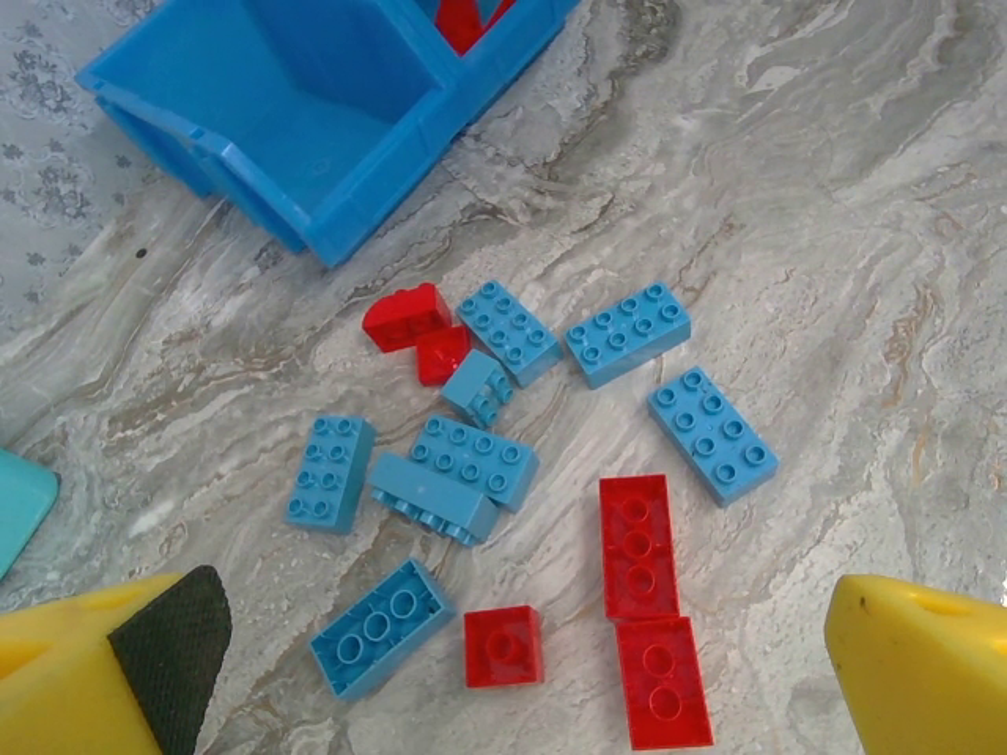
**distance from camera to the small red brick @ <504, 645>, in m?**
0.275 metres.

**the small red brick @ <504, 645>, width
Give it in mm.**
34 millimetres.

